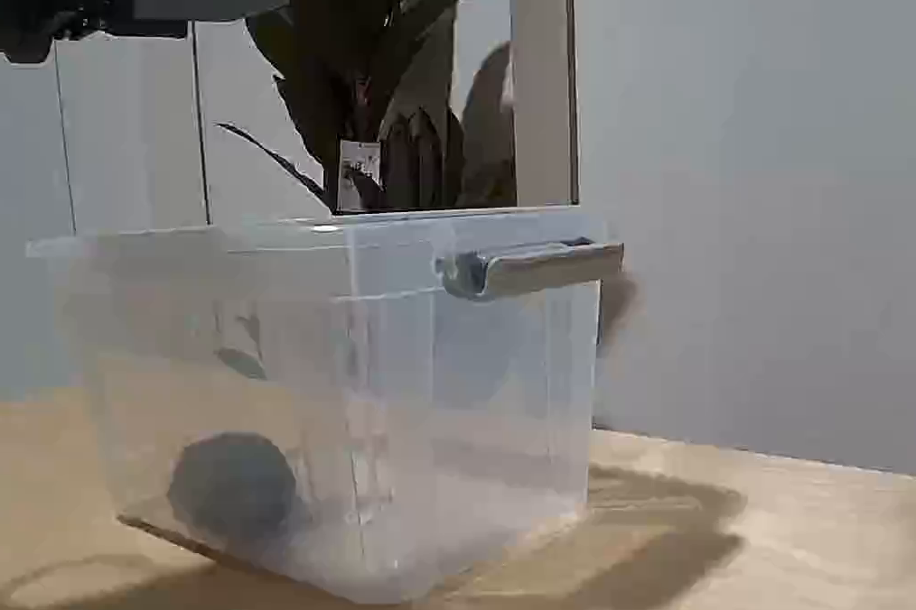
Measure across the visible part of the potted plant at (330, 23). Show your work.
Physical size ≈ 37.2 cm
Edge pixels: (248, 30), (455, 14)
Apparent size = √((455 − 248)² + (30 − 14)²) = 208 px
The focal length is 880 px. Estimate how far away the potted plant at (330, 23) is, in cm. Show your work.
Depth = focal length × physical size / apparent size = 880 × 37.2 / 208 = 157.4 cm
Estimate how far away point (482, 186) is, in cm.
158.1
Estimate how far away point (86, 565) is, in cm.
43.0
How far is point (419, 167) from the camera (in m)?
1.62
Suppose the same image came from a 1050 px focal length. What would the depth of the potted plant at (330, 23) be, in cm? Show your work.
Depth = focal length × physical size / apparent size = 1050 × 37.2 / 208 = 187.8 cm
